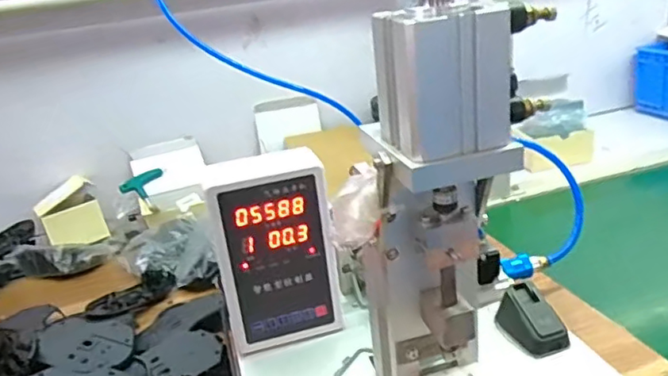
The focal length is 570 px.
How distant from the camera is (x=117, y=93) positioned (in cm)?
100.6

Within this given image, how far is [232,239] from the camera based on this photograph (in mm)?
521

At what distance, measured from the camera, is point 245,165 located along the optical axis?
53.0 centimetres

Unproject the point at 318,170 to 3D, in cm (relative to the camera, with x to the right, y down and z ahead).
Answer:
(-1.4, -1.5, 52.0)

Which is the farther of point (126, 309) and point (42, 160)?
point (42, 160)

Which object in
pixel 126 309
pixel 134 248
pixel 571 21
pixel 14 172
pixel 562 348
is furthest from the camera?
pixel 571 21

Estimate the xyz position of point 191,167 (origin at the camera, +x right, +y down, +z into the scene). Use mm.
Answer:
(-252, -36, 1019)

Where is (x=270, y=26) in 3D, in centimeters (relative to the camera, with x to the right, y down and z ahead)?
(-11.2, -28.4, 101.2)

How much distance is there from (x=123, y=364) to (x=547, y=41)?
1.061 metres

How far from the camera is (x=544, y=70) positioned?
125.0 cm

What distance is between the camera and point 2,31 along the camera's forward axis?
0.902 m

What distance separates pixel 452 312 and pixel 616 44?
3.605 feet

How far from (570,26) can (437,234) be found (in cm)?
101.9

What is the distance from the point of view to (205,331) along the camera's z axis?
60.7cm

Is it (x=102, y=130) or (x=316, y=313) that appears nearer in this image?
(x=316, y=313)

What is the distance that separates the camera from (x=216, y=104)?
1038mm

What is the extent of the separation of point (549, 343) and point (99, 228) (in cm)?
69.3

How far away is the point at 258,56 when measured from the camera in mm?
1027

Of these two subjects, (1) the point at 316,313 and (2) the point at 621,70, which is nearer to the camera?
(1) the point at 316,313

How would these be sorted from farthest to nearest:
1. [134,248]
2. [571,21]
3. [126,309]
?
[571,21] > [134,248] > [126,309]

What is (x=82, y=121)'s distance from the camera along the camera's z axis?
1003mm

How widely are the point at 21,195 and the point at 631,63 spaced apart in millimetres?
1268

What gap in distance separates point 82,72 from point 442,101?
834 millimetres
